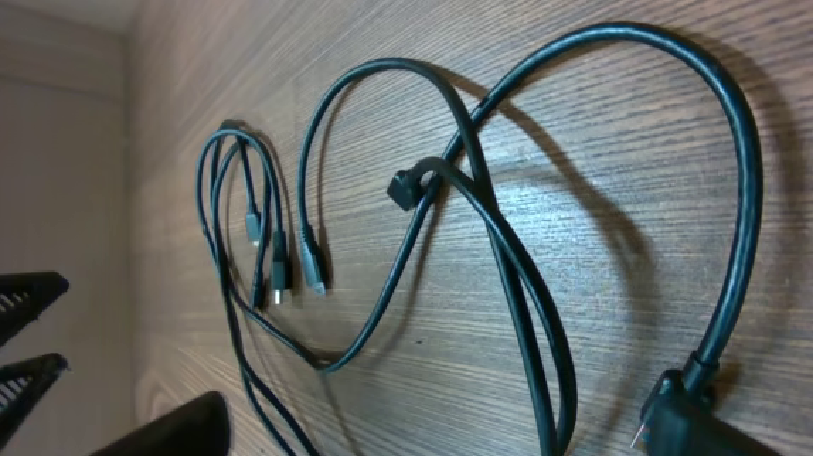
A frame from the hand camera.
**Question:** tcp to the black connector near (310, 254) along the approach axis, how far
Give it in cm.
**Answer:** 19

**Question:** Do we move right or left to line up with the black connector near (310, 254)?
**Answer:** left

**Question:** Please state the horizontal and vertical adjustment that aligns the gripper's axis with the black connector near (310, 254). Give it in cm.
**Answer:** 9 left / 5 down

